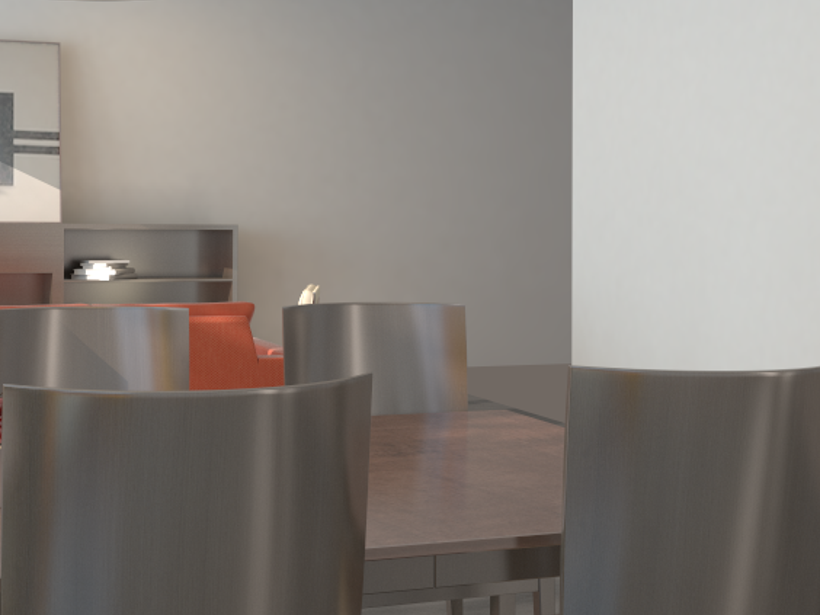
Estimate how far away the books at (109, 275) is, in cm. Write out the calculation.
Endpoints: (71, 277), (134, 274)
Real size ≈ 45.6 cm
Size in the image = √((134 − 71)² + (277 − 274)²) = 63 px
Focal length ≈ 1290 px
Distance from the camera = focal length × real size / size in the image = 1290 × 45.6 / 63 = 933.7 cm
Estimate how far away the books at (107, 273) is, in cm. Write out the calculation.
Endpoints: (73, 273), (135, 274)
Real size ≈ 44.3 cm
Size in the image = √((135 − 73)² + (274 − 273)²) = 62 px
Distance from the camera = focal length × real size / size in the image = 1290 × 44.3 / 62 = 921.7 cm
